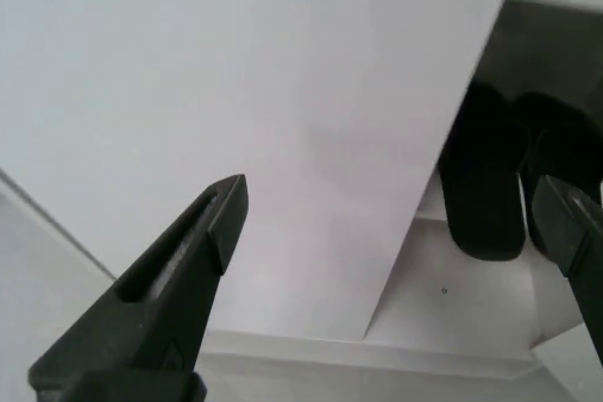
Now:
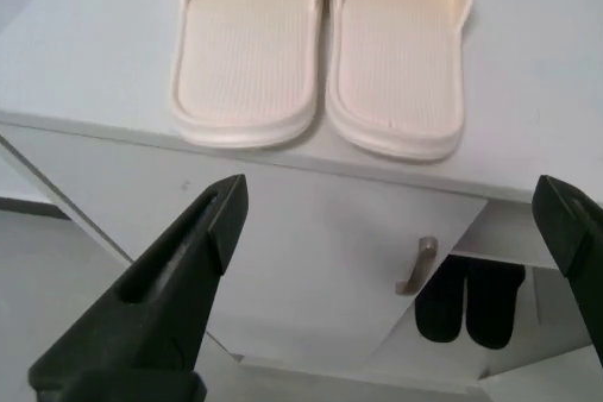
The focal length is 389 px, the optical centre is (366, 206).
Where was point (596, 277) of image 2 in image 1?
on the gripper
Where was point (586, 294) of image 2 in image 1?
on the gripper
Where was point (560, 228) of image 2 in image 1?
on the gripper
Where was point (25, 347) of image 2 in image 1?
out of view
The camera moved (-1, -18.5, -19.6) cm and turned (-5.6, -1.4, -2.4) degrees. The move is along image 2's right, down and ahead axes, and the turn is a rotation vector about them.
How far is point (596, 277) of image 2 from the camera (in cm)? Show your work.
Same point in image 1: it moves with the camera, so can't triangulate
Depth ≈ 9.5 cm
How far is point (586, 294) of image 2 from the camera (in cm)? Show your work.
Same point in image 1: it moves with the camera, so can't triangulate
Depth ≈ 9.9 cm
